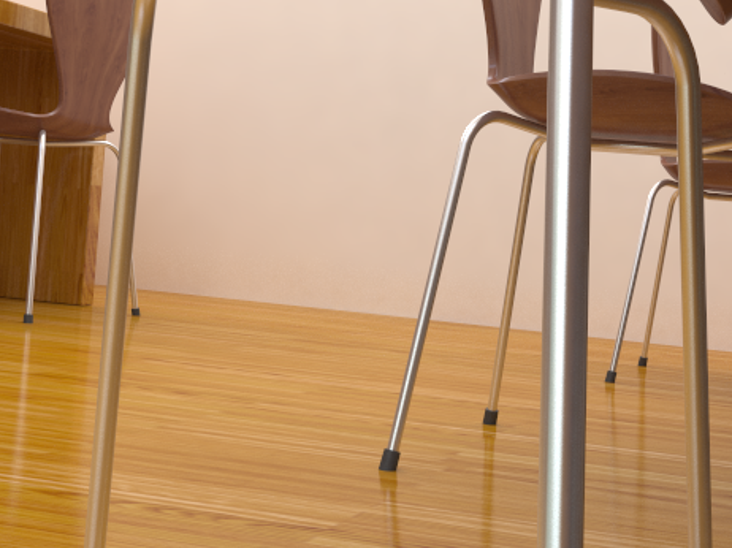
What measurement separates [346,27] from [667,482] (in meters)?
2.52

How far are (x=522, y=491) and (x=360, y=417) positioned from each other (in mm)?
447

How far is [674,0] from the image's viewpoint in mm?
3475

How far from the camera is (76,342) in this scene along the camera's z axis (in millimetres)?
2346

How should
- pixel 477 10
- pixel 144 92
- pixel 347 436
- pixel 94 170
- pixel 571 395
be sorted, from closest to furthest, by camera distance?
1. pixel 571 395
2. pixel 144 92
3. pixel 347 436
4. pixel 94 170
5. pixel 477 10

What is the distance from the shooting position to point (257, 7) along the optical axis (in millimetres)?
3844

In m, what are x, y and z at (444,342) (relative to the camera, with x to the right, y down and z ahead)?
(0.17, 0.15, 2.97)

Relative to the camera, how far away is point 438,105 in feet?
12.1

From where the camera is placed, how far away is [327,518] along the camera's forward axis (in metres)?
1.12

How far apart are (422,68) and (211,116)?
61cm

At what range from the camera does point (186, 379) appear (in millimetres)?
1969

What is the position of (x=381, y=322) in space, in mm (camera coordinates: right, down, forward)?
(38, 118, 3441)

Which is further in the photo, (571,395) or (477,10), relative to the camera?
(477,10)

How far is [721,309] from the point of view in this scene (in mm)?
3442

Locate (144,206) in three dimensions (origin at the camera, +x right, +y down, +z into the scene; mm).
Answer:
(-610, -186, 3957)

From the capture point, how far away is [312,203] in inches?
149

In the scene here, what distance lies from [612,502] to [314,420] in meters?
0.48

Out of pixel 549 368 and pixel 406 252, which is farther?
pixel 406 252

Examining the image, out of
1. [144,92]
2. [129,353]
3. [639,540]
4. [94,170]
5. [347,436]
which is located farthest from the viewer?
[94,170]

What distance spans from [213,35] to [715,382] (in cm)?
189

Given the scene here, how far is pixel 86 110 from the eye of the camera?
2818mm

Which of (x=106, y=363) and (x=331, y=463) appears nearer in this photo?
(x=106, y=363)

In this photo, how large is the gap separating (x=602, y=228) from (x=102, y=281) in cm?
142
